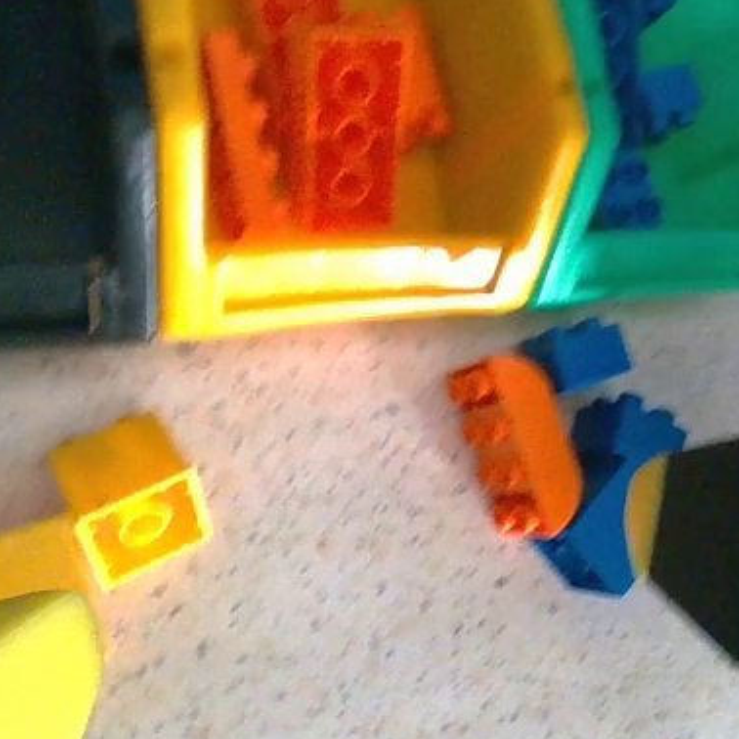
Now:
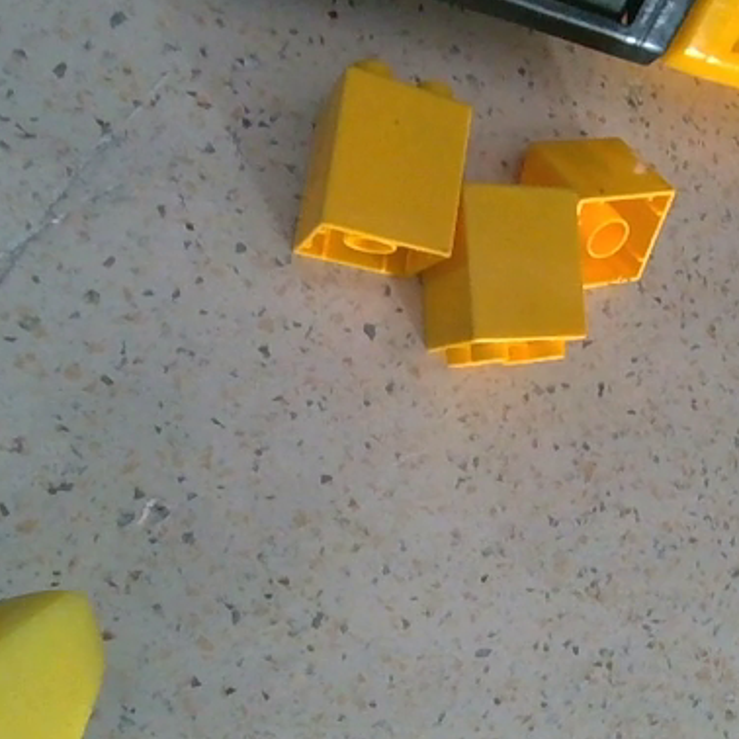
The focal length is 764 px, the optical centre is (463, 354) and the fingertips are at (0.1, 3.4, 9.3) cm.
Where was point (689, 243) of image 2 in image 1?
[278, 468]
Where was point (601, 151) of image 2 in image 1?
[120, 442]
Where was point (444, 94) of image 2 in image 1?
out of view
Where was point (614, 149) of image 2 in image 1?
[136, 434]
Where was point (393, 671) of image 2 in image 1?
out of view
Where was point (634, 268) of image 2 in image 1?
[196, 534]
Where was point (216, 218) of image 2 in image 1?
out of view
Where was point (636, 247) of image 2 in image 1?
[185, 519]
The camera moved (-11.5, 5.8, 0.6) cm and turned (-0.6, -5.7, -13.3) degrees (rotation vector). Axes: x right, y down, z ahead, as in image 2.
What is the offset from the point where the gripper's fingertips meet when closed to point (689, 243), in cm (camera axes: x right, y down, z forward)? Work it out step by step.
Same point in image 1: (278, 468)
Lens distortion: small
Corrected for the turn = (278, 468) rotated by (0.6, 5.7, 13.3) degrees = (337, 422)
Parallax in x = 337 − 689 = -352 px
Pixels from centre = 337 − 463 = -126 px
Depth = (focal length × move right − pixels from centre × move ahead) / parallax = (764 × (-11.5) − (-126) × 0.6) / (-352) = (-8786 − (-75.6)) / (-352) = -8710.4 / (-352) = 24.7 cm
Right of the camera = (x − centre x) × depth / focal length = (689 − 463) × 24.7 / 764 = 7.3 cm
Down from the camera = (y − centre y) × depth / focal length = (243 − 354) × 24.7 / 764 = -3.6 cm
Offset = (right, down, depth) − fingertips = (7.3, -3.6, 24.7) − (0.1, 3.4, 9.3) = (7.2, -7.0, 15.4) cm
Between the fingers? no
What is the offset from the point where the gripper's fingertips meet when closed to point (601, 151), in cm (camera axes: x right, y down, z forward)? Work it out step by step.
Same point in image 1: (120, 442)
Lens distortion: small
Corrected for the turn = (120, 442) rotated by (0.6, 5.7, 13.3) degrees = (198, 361)
Parallax in x = 198 − 601 = -403 px
Pixels from centre = 198 − 463 = -265 px
Depth = (focal length × move right − pixels from centre × move ahead) / parallax = (764 × (-11.5) − (-265) × 0.6) / (-403) = (-8786 − (-159)) / (-403) = -8627 / (-403) = 21.4 cm
Right of the camera = (x − centre x) × depth / focal length = (601 − 463) × 21.4 / 764 = 3.9 cm
Down from the camera = (y − centre y) × depth / focal length = (151 − 354) × 21.4 / 764 = -5.7 cm
Offset = (right, down, depth) − fingertips = (3.9, -5.7, 21.4) − (0.1, 3.4, 9.3) = (3.8, -9.1, 12.1) cm
Between the fingers? no
